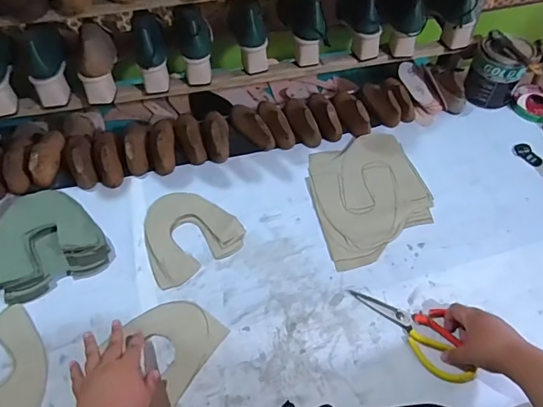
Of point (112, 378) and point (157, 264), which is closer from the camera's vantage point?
point (112, 378)

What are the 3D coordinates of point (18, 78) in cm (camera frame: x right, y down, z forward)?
(-48.5, -24.1, 84.6)

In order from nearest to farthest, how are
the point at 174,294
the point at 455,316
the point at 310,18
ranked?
the point at 455,316
the point at 174,294
the point at 310,18

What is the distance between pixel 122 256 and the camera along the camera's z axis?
0.784 m

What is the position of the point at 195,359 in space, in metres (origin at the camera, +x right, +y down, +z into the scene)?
(-0.116, 0.239, 0.685)

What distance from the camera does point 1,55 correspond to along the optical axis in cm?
80.3

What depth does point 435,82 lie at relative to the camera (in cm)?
96.8

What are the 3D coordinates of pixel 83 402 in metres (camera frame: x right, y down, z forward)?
(-0.231, 0.243, 0.554)

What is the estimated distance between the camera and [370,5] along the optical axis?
82.8 cm

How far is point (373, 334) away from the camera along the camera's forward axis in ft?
2.302

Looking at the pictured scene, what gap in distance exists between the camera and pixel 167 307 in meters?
0.723

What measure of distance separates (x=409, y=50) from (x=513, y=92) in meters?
0.276

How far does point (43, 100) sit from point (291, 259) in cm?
54.4

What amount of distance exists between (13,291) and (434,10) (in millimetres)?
987

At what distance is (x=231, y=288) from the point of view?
0.747 m

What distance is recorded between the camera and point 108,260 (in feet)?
2.555

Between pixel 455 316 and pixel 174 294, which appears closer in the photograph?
pixel 455 316

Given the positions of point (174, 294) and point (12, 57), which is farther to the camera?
point (12, 57)

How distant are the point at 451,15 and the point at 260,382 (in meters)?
0.790

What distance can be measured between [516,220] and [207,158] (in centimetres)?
60.7

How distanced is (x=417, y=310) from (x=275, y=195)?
331 millimetres

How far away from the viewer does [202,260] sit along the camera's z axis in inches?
30.68

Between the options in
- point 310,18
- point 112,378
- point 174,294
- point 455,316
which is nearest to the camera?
point 112,378
